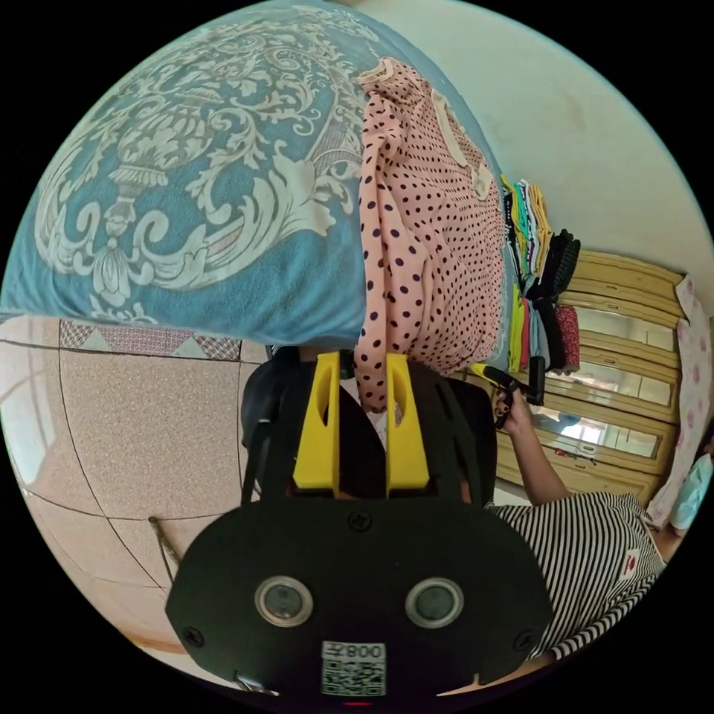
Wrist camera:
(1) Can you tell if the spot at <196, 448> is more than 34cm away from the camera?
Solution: Yes
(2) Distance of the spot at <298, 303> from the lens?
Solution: 15.7cm
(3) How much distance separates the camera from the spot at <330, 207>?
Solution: 14.7cm
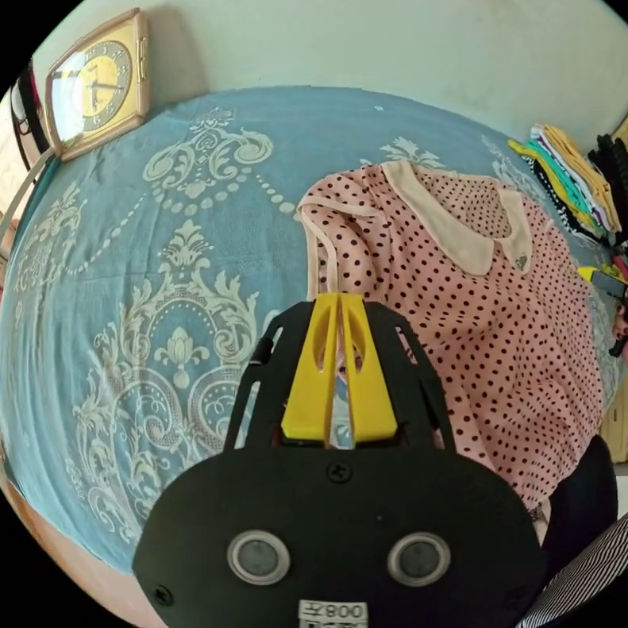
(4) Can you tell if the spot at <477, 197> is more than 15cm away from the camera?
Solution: Yes
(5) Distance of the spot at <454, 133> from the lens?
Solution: 43.3cm
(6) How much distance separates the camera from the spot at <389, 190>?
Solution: 31.7cm
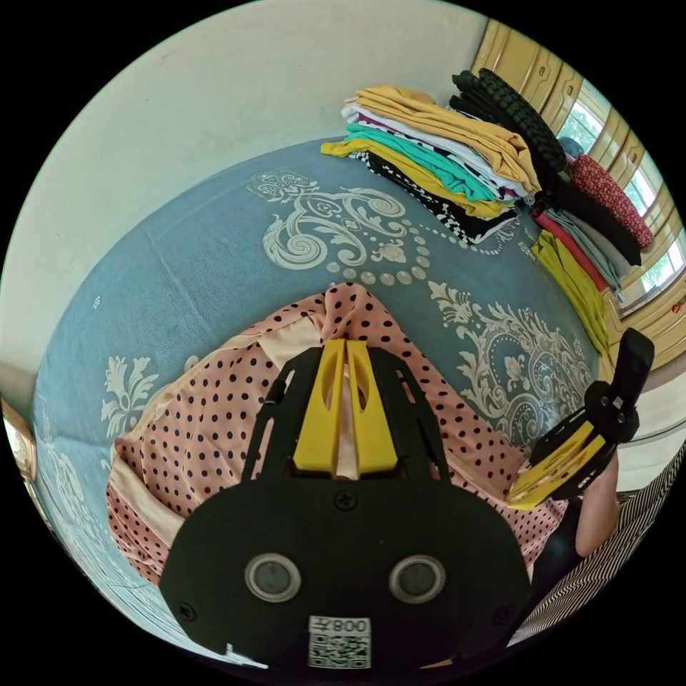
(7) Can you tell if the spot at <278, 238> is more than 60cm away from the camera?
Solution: No
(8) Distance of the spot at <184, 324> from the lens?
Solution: 20.6cm
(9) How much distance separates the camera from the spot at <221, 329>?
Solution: 21.1cm
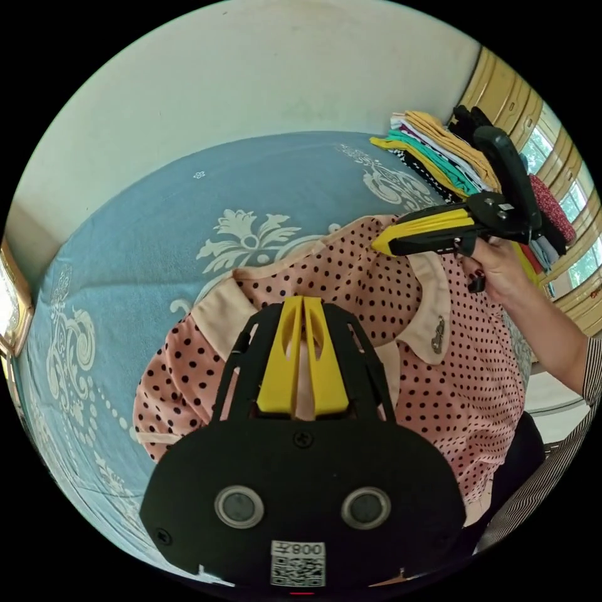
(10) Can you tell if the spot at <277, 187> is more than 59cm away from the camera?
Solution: No
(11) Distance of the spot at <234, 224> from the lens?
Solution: 23.7cm
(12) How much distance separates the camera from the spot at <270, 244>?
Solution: 23.3cm
